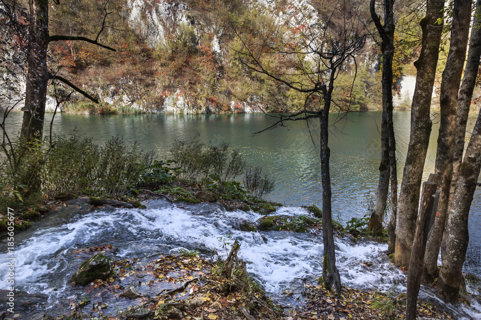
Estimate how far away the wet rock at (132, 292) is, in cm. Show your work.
Endpoints: (122, 292), (142, 295)
Physical span ≈ 24.1 cm
Span in the image = √((142 − 122)² + (295 − 292)²) = 20 px
Focal length ≈ 260 px
Depth = focal length × physical span ÷ span in the image = 260 × 24.1 ÷ 20 = 313.3 cm
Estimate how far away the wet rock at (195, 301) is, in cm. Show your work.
Endpoints: (184, 304), (203, 298)
Physical span ≈ 22.6 cm
Span in the image = √((203 − 184)² + (304 − 298)²) = 20 px
Depth = focal length × physical span ÷ span in the image = 260 × 22.6 ÷ 20 = 293.8 cm
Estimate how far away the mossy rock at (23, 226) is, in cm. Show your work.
Endpoints: (14, 225), (31, 225)
Physical span ≈ 29.5 cm
Span in the image = 31 − 14 = 17 px
Depth = focal length × physical span ÷ span in the image = 260 × 29.5 ÷ 17 = 451.2 cm
